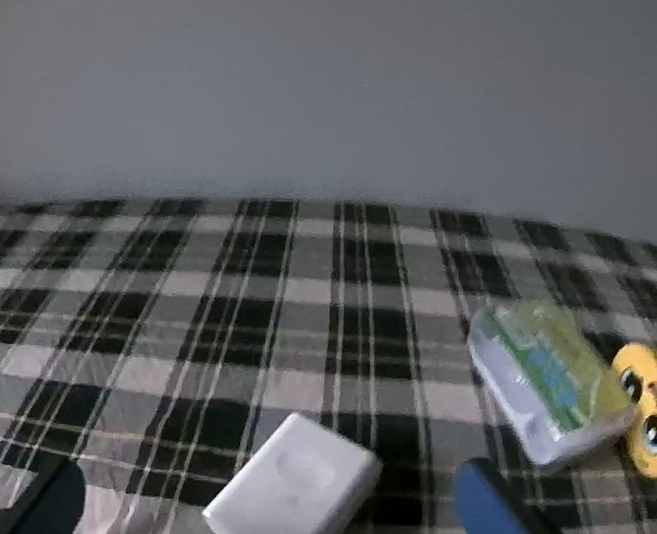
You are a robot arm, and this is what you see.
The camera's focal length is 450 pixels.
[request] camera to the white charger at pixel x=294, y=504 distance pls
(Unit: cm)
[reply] I'd estimate 12.4 cm.
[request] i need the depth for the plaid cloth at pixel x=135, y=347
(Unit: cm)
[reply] Around 20.9 cm.
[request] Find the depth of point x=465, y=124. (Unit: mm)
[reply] About 300 mm.
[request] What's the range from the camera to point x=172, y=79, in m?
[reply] It's roughly 0.289 m from the lens.
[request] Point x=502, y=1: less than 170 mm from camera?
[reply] No.
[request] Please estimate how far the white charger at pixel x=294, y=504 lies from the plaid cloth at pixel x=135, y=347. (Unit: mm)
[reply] It comes to 126 mm.
